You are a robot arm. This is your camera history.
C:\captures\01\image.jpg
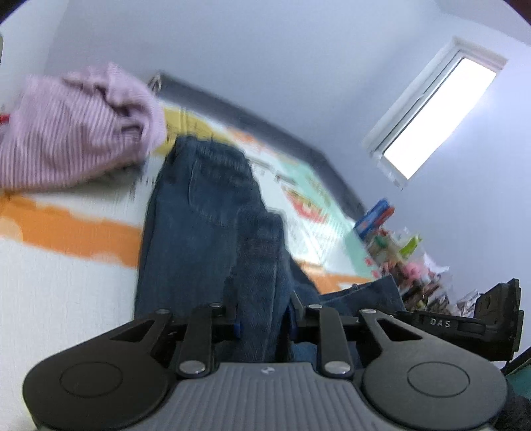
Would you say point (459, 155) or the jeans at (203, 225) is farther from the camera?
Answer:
Depth comparison of point (459, 155) and the jeans at (203, 225): the farther is point (459, 155).
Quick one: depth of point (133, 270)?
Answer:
The range from the camera to point (133, 270) is 9.8 inches.
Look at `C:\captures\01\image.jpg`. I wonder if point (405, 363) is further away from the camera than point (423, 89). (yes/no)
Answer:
no
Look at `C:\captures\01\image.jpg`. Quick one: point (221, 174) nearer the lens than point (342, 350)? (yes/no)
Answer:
no
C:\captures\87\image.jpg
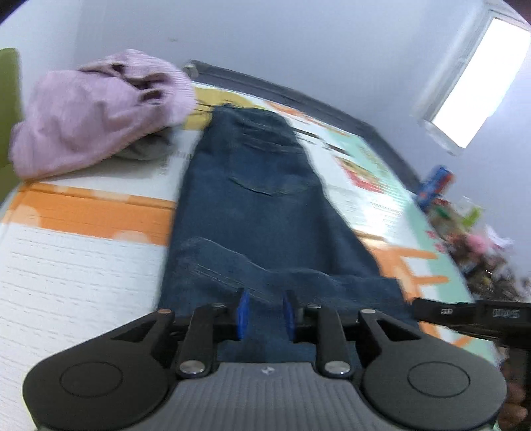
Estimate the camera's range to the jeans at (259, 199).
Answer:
As far as I can tell, the jeans at (259, 199) are 12.3 inches from the camera.
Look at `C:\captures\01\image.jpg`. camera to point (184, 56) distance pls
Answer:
From where the picture was taken, point (184, 56) is about 48.8 inches away.
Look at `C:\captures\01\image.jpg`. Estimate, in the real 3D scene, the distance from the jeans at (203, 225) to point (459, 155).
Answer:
Between the jeans at (203, 225) and point (459, 155), the distance is 63.7 inches.
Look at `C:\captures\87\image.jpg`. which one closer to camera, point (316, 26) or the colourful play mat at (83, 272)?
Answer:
Out of point (316, 26) and the colourful play mat at (83, 272), closest to the camera is the colourful play mat at (83, 272).
